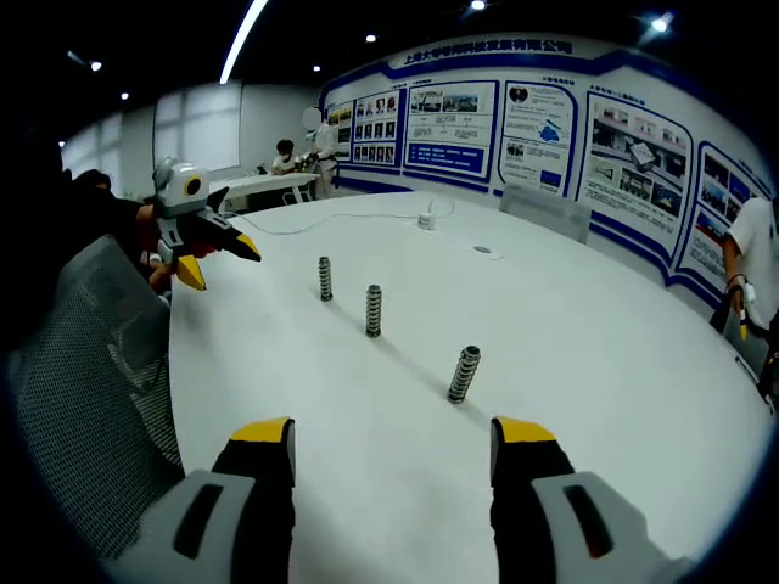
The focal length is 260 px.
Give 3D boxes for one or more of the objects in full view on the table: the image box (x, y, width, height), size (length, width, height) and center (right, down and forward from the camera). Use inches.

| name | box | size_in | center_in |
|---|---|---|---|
| metal spring | [448, 346, 33, 58] | [0.6, 0.5, 2.2] | [2.3, 2.7, 7.6] |

